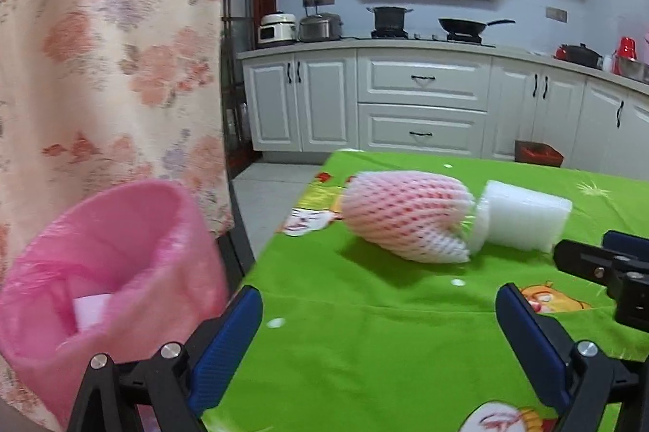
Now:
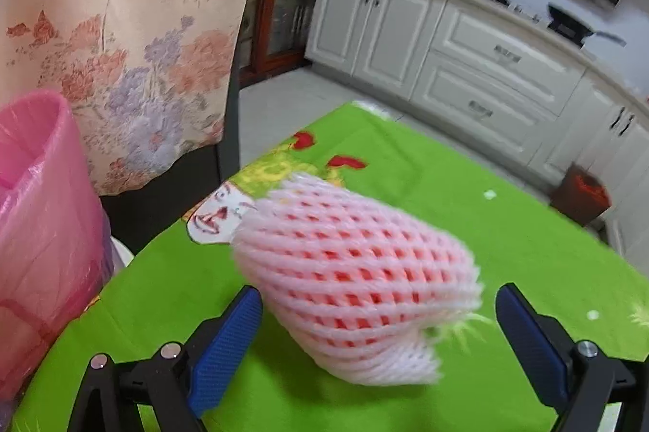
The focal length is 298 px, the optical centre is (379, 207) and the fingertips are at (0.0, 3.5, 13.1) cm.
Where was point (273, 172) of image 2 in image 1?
[317, 195]
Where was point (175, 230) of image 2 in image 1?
[277, 237]
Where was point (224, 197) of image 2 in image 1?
[298, 214]
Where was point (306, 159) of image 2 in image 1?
[332, 184]
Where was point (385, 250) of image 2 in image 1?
[416, 186]
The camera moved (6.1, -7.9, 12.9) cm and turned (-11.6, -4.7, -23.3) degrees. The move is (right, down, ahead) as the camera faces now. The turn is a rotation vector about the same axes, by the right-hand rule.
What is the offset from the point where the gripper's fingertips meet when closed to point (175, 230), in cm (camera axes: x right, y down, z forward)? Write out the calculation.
Match in image 1: (277, 237)
Lens distortion: too large to triangulate
Depth by eye ≈ 15.8 cm
Right of the camera ≈ -13.0 cm
Down from the camera ≈ 1.5 cm
Offset = (right, down, depth) - fingertips = (-13.0, 1.5, 15.8) - (0.0, 3.5, 13.1) = (-13.0, -2.0, 2.7) cm
Would the fingertips close on that exact spot? no
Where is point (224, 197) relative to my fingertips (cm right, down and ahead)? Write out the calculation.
Match in image 1: (298, 214)
Lens distortion: too large to triangulate
Depth by eye ≈ 18.6 cm
Right of the camera ≈ -10.7 cm
Down from the camera ≈ -0.7 cm
Offset = (right, down, depth) - fingertips = (-10.7, -0.7, 18.6) - (0.0, 3.5, 13.1) = (-10.7, -4.2, 5.5) cm
Would the fingertips close on that exact spot? no
